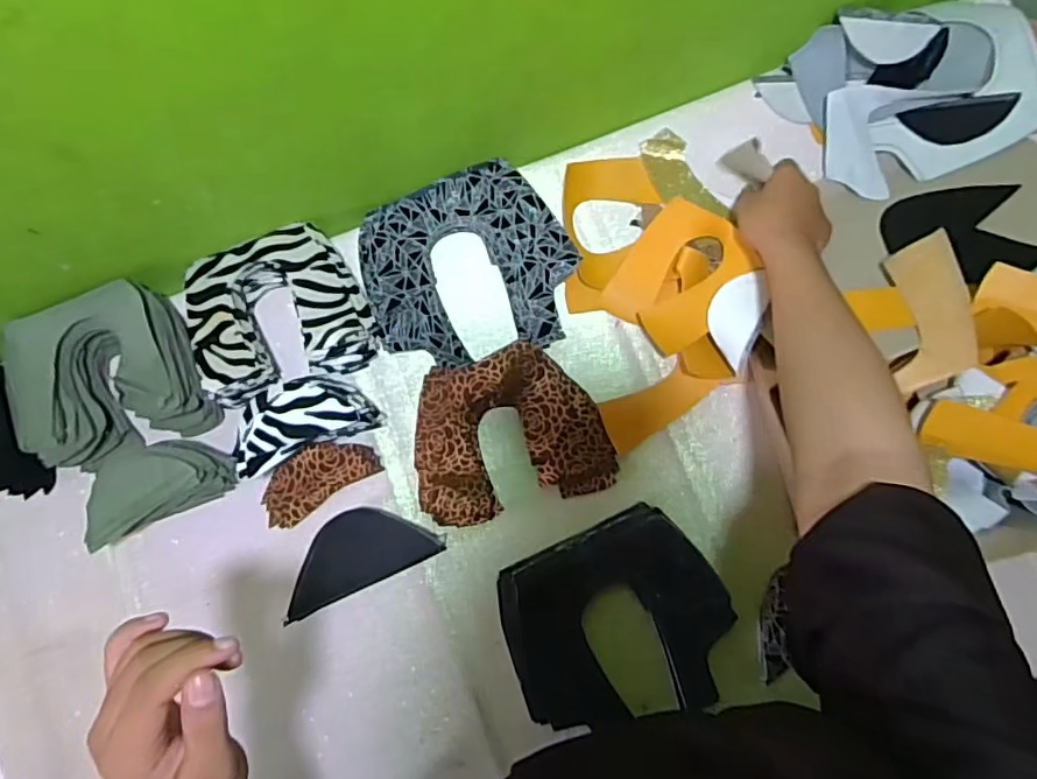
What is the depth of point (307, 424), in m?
0.56
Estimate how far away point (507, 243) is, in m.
0.61
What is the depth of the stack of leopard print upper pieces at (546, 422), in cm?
59.5
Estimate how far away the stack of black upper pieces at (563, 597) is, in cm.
57.7
